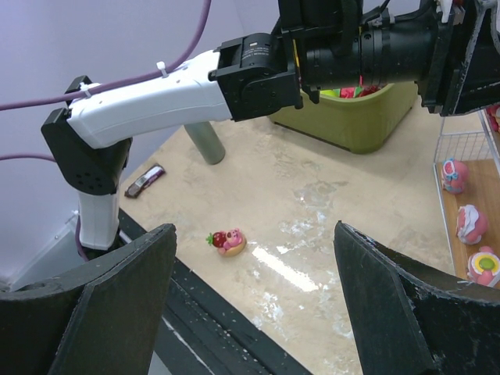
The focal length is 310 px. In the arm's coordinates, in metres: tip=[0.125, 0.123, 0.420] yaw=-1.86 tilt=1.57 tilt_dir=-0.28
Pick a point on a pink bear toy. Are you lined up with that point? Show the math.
Pink bear toy: at (471, 220)
Where the gripper would land if it went straight down: (345, 373)
Gap right in the image: about 0.222 m
Gap up in the image: about 0.176 m
Image right, in the arm's axes = (cos(yaw), sin(yaw)) = (cos(-1.86), sin(-1.86)) = (-0.285, -0.958)
Image up, in the arm's axes = (-sin(yaw), cos(yaw)) = (0.958, -0.285)
Move = gap right * image right + gap up * image up = 0.222 * (-0.285, -0.958) + 0.176 * (0.958, -0.285) = (0.105, -0.263) m
New position = tip + move = (0.125, 0.123) + (0.105, -0.263) = (0.230, -0.140) m
Distance to move = sqrt(0.105^2 + (-0.263)^2) = 0.283 m
Lined up (within 0.02 m)? 0.283 >= 0.02, so no
